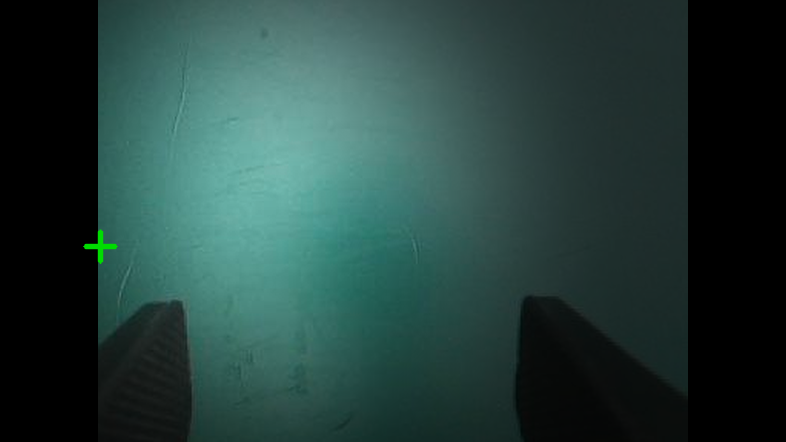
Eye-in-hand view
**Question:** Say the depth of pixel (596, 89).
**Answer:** From the look of it, pixel (596, 89) is 0.300 meters from the camera.

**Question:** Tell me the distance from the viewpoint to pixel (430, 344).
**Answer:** From the lens, pixel (430, 344) is about 0.301 meters away.

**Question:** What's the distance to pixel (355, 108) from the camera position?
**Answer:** The range from the camera to pixel (355, 108) is 0.297 meters.

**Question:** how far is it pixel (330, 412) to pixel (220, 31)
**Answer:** Taking depth into account, pixel (330, 412) and pixel (220, 31) are 0.156 meters apart.

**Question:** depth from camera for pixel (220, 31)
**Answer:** Pixel (220, 31) appears at a camera distance of 0.294 meters.

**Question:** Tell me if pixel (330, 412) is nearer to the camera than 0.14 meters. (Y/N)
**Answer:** N

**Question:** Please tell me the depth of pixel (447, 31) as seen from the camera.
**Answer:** The camera is separated from pixel (447, 31) by 0.297 meters.

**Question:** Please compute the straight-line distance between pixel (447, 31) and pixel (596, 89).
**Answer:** The 3D distance between pixel (447, 31) and pixel (596, 89) comes to 0.062 meters.

